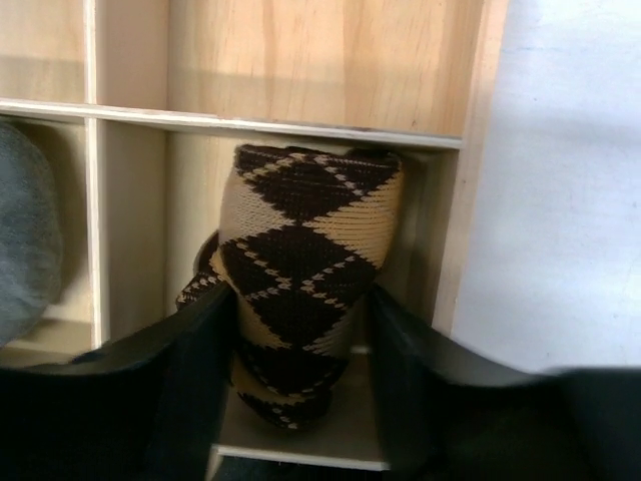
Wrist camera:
the grey knitted sock at (30, 229) lateral side: Left.
the fabric at (301, 243) fingertip range: 44 millimetres.
distance camera to the grey knitted sock at (30, 229): 140 millimetres.
